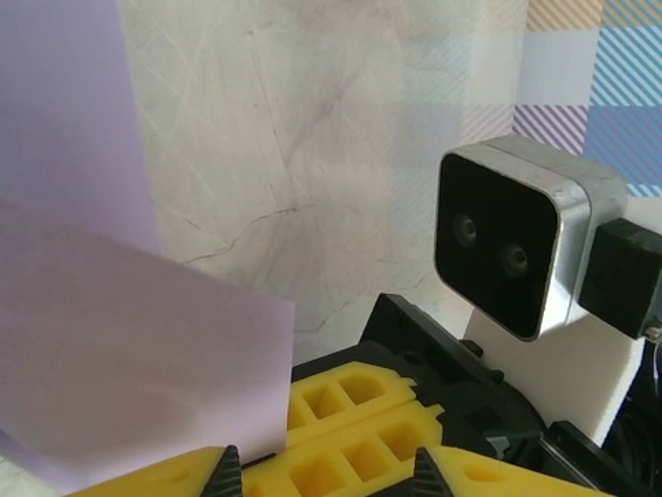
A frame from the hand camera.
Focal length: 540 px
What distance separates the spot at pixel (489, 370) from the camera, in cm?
15.9 cm.
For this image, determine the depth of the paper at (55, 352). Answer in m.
I'd say 0.101 m.
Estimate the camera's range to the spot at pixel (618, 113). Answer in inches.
It's roughly 23.8 in from the lens.
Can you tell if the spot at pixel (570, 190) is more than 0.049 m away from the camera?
yes
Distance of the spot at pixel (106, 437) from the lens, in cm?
Roughly 11.0 cm.
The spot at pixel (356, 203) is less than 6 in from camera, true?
no
